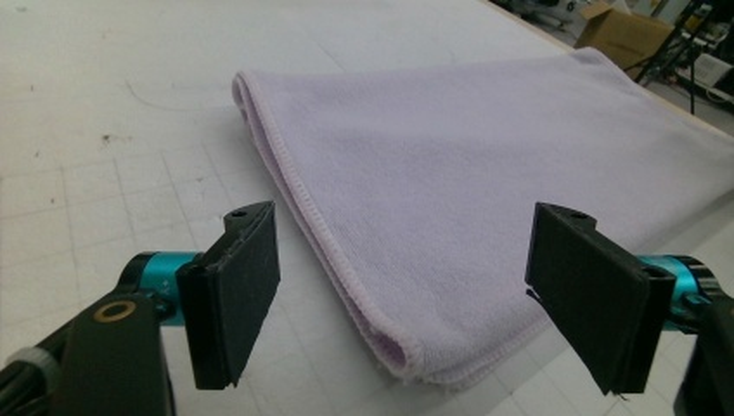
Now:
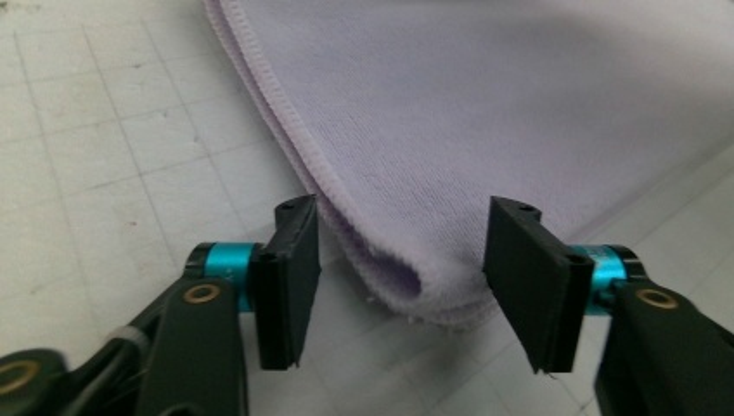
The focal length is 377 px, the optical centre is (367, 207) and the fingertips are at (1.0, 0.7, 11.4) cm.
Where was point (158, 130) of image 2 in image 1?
[215, 229]
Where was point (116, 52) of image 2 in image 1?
[184, 170]
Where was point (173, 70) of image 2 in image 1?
[226, 181]
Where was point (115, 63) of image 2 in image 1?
[183, 178]
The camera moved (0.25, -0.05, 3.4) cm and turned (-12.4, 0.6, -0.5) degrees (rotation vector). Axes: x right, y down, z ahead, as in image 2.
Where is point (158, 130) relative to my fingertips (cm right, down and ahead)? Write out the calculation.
Match in image 1: (215, 229)
Lens distortion: small
With the camera's turn undone = (215, 229) rotated by (12.4, -0.6, 0.5) degrees = (209, 145)
Disparity in x = 209 - 158 = 51 px
Pixels from centre = 209 - 367 = -158 px
Depth = (focal length × move right - pixels from centre × move ahead) / disparity = (377 × 0.25 - (-158) × 3.4) / 51 = (94.25 - (-537.2)) / 51 = 631.45 / 51 = 12.4 cm
Right of the camera = (x - centre x) × depth / focal length = (158 - 367) × 12.4 / 377 = -6.9 cm
Down from the camera = (y - centre y) × depth / focal length = (130 - 207) × 12.4 / 377 = -2.5 cm
From the fingertips = (right, down, depth) - fingertips = (-6.9, -2.5, 12.4) - (1.0, 0.7, 11.4) = (-7.9, -3.2, 1.0) cm
Between the fingers? no
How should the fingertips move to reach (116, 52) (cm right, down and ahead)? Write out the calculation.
Match in image 1: (184, 170)
Lens distortion: small
With the camera's turn undone = (184, 170) rotated by (12.4, -0.6, 0.5) degrees = (171, 82)
Disparity in x = 171 - 116 = 55 px
Pixels from centre = 171 - 367 = -196 px
Depth = (focal length × move right - pixels from centre × move ahead) / disparity = (377 × 0.25 - (-196) × 3.4) / 55 = (94.25 - (-666.4)) / 55 = 760.65 / 55 = 13.8 cm
Right of the camera = (x - centre x) × depth / focal length = (116 - 367) × 13.8 / 377 = -9.2 cm
Down from the camera = (y - centre y) × depth / focal length = (52 - 207) × 13.8 / 377 = -5.7 cm
From the fingertips = (right, down, depth) - fingertips = (-9.2, -5.7, 13.8) - (1.0, 0.7, 11.4) = (-10.2, -6.4, 2.4) cm
Between the fingers? no
